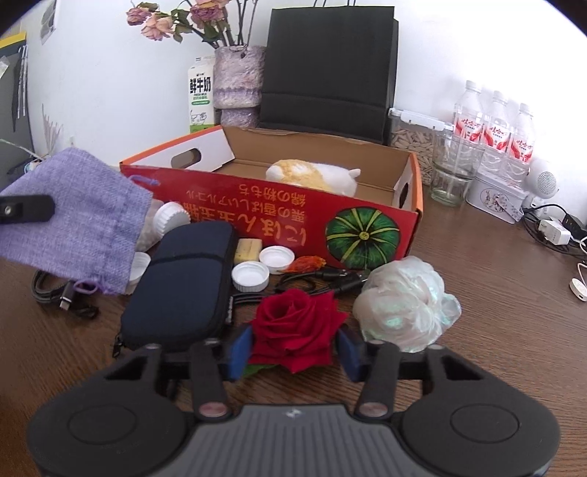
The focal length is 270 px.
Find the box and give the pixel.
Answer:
[256, 205]

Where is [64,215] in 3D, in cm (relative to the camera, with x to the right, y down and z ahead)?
(-17.2, -3.7, 14.7)

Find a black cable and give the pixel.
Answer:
(347, 283)

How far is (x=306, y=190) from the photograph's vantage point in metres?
0.205

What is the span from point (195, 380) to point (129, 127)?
3.764 ft

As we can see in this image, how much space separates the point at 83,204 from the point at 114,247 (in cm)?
4.5

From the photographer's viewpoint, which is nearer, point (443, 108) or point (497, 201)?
point (497, 201)

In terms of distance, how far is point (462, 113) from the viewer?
38.6 centimetres

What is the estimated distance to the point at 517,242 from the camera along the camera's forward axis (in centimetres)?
31.8

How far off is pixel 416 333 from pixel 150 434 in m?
0.150

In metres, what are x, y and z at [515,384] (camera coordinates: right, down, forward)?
(0.170, 0.092, 0.143)

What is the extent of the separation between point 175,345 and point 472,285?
0.265 meters

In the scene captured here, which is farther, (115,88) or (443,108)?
(115,88)

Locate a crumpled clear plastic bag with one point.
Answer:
[403,304]

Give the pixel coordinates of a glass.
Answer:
[451,176]

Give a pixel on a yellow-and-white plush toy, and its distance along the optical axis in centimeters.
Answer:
(312, 176), 27.6 centimeters

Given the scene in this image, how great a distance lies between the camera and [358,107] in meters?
0.422

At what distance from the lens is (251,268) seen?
0.221m

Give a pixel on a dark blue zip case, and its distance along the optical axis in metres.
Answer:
[183,278], 0.171 metres

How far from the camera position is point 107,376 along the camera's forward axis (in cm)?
6.2

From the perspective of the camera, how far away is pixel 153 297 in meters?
0.158

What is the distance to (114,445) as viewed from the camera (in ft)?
0.120

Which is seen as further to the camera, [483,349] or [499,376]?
[483,349]
